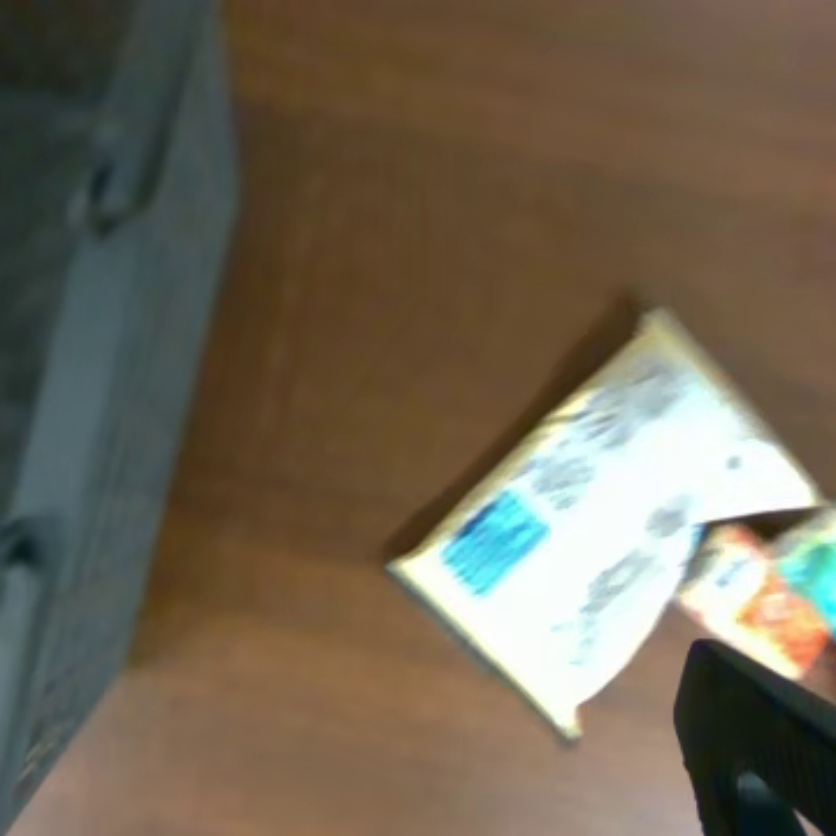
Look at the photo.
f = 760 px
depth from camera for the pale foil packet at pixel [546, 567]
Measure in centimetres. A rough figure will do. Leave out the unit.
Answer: 42
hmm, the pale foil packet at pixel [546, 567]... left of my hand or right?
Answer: right
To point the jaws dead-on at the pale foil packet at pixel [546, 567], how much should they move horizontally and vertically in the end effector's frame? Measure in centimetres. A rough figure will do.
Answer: right by 12 and down by 19
